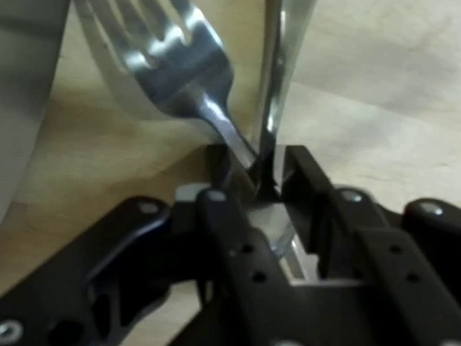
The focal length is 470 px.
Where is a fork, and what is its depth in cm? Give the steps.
Location: (164, 66)
Endpoints: (110, 91), (208, 22)
Apparent size = √((208 − 110)² + (91 − 22)²) = 120 px
Real size ≈ 3.8 cm
Depth = focal length × real size / apparent size = 470 × 3.8 / 120 = 14.9 cm
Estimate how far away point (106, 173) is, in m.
0.166
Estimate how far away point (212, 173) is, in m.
0.148
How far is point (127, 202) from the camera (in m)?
0.122
